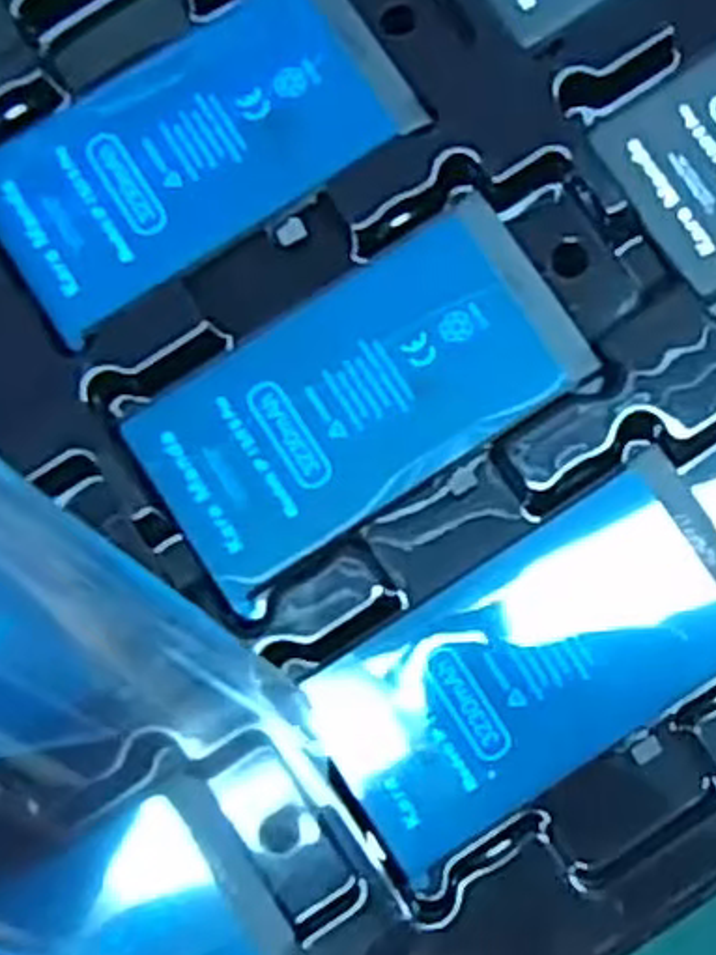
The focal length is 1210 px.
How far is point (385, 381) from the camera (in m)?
0.23
